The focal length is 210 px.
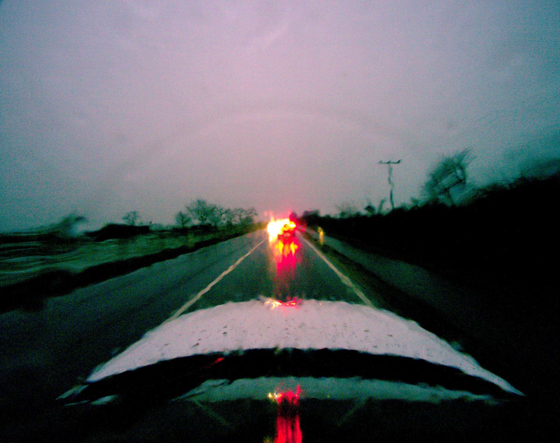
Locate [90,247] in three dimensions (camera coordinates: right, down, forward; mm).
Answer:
(-23285, 3281, 25245)

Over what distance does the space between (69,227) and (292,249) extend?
145ft

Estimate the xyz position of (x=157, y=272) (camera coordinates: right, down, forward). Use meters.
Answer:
(-4.22, 1.71, 7.01)

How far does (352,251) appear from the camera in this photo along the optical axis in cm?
1102

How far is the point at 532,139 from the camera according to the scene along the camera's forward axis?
5.23 metres

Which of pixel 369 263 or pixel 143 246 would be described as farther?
pixel 143 246

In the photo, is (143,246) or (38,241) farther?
(38,241)

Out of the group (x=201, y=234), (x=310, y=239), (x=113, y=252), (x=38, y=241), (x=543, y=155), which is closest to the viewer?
(x=543, y=155)

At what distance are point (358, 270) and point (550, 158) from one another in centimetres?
551

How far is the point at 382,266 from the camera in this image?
753cm

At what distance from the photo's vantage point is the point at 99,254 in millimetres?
18912

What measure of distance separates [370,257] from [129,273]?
30.2 ft

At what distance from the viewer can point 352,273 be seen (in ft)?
20.7

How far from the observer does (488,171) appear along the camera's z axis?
6518 millimetres

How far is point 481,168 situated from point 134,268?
42.3 ft

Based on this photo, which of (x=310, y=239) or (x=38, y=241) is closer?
(x=310, y=239)

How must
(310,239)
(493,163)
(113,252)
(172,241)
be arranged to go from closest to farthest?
(493,163) → (310,239) → (113,252) → (172,241)

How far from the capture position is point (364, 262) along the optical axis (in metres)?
8.23

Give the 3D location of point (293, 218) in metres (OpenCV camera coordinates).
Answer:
(0.93, -0.21, 20.40)

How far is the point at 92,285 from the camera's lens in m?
5.74

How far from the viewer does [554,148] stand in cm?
500

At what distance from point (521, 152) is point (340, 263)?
5.90m

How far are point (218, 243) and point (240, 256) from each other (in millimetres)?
9608
